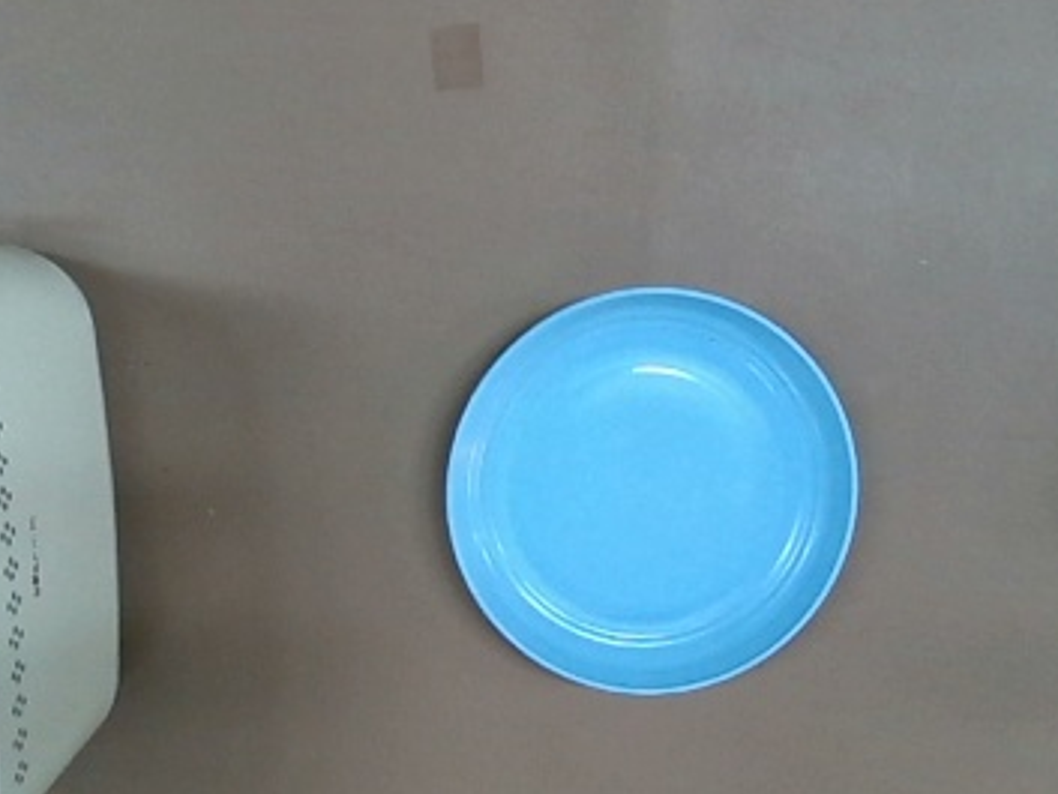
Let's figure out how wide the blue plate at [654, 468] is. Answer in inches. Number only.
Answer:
7.8
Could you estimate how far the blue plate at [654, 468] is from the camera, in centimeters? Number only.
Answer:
57.2
